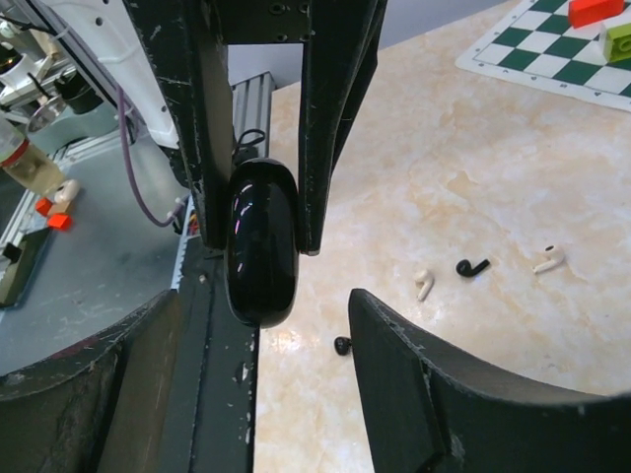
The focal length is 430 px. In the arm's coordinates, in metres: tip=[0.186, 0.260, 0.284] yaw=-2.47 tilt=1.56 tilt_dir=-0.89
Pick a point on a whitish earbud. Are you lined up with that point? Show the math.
Whitish earbud: pixel (553, 251)
Spot straight below the gripper: (265, 298)
Error right in the picture: about 0.168 m
Error up in the picture: about 0.154 m
Picture right, in the arm's axes = (cos(yaw), sin(yaw)) = (cos(-2.47), sin(-2.47)) = (-0.783, -0.622)
Picture up, in the arm's axes = (-sin(yaw), cos(yaw)) = (0.622, -0.783)
Move = error right * picture right + error up * picture up = 0.168 * (-0.783, -0.622) + 0.154 * (0.622, -0.783) = (-0.036, -0.225) m
New position = tip + move = (0.186, 0.260) + (-0.036, -0.225) = (0.150, 0.035) m
Length of the move = sqrt((-0.036)^2 + (-0.225)^2) = 0.228 m
Lined up (within 0.02 m)? 0.228 >= 0.02, so no
